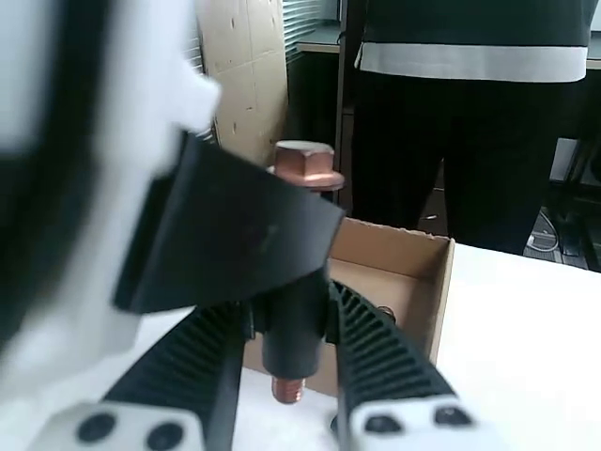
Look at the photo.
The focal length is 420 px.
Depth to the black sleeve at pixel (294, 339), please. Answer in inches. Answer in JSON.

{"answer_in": 5.2}

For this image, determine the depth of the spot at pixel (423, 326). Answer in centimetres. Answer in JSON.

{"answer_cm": 35.3}

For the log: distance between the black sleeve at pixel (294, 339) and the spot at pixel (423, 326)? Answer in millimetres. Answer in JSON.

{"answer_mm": 248}

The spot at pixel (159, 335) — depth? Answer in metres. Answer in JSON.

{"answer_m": 0.349}

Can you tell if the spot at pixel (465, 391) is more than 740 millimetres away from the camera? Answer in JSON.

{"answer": false}

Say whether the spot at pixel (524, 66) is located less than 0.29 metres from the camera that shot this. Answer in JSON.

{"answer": false}

